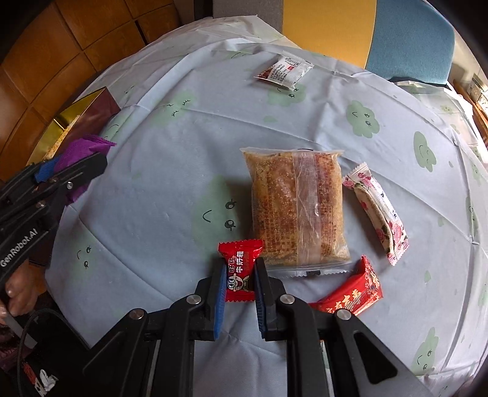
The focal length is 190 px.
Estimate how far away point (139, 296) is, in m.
0.121
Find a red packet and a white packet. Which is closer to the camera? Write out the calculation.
Red packet: pixel (239, 254), depth: about 11.3 cm
White packet: pixel (290, 68), depth: about 18.5 cm
Compare the depths: 11.3 < 18.5
Closer: red packet
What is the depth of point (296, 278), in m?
0.117
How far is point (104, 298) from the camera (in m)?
0.122
